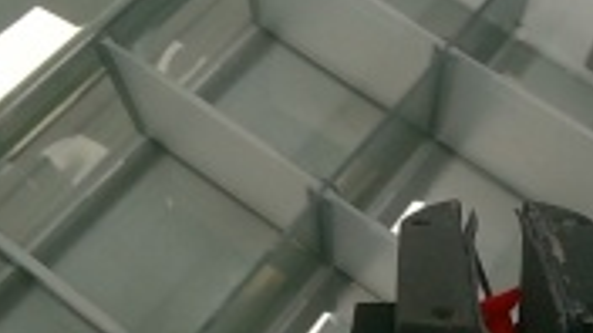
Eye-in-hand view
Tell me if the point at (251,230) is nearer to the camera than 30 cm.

Yes

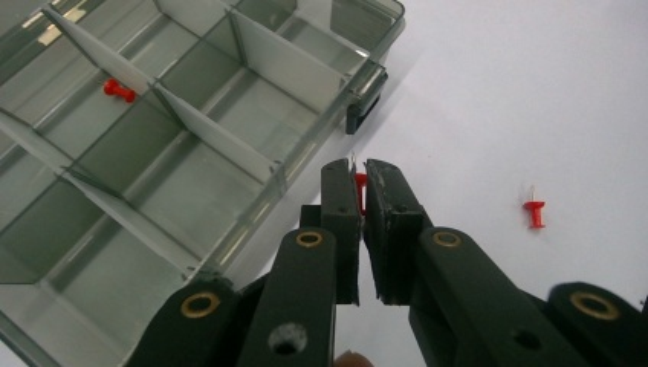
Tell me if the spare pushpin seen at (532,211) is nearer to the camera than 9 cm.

No

